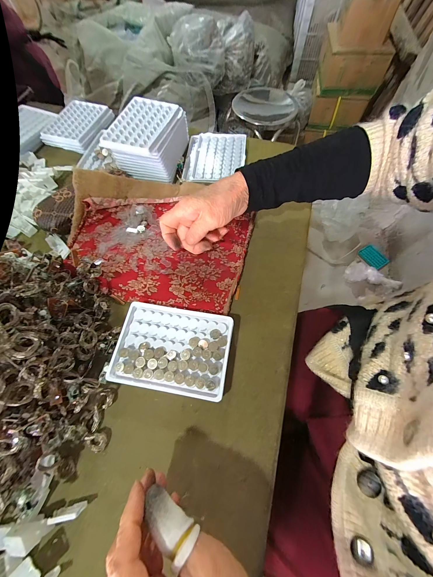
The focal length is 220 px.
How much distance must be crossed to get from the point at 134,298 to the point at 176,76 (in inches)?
54.92

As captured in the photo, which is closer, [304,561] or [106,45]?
[304,561]

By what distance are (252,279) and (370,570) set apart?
33.6 centimetres

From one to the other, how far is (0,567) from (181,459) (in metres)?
0.163

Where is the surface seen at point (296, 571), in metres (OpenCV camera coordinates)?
(0.089, 0.318, 0.248)

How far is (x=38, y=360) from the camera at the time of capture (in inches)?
8.70

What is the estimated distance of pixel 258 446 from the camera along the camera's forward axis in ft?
0.774

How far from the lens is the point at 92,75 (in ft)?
4.142

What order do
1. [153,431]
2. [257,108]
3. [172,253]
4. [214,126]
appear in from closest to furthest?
1. [153,431]
2. [172,253]
3. [257,108]
4. [214,126]

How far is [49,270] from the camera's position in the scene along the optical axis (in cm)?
27.9

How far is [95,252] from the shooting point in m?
0.329

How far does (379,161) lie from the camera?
0.274 metres

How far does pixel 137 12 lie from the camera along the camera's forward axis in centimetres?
124.5

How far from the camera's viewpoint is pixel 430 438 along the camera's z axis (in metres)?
0.129

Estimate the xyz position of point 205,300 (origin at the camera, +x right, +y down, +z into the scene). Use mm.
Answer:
(-14, 15, 295)

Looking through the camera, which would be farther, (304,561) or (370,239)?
(370,239)

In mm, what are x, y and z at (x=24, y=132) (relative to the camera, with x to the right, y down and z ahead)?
(-386, -313, 443)

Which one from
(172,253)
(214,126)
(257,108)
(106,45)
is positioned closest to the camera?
(172,253)

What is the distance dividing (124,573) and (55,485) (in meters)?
0.149

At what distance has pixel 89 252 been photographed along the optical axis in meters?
0.327

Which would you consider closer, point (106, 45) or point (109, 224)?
point (109, 224)

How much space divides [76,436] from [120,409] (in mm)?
46

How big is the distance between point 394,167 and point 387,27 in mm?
1751
